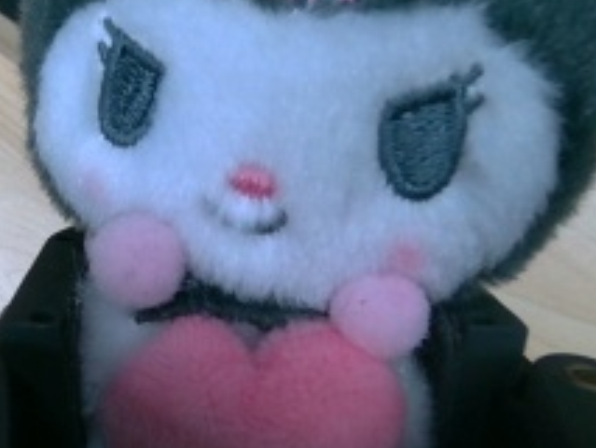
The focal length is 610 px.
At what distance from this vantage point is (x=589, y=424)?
6.8 cm

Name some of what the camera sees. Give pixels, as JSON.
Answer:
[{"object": "small plush toy", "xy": [292, 124]}]

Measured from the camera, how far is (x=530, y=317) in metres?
0.265

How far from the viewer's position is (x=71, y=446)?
7.0cm

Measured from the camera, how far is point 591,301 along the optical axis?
26.7 cm

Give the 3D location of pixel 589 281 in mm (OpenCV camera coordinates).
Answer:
(114, 23, 267)

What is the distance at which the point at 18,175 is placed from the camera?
0.250m

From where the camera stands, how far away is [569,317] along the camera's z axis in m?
0.267

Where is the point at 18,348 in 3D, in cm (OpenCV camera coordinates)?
(-3.3, 1.5, 6.7)

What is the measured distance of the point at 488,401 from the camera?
0.080m

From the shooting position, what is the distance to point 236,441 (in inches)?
2.49
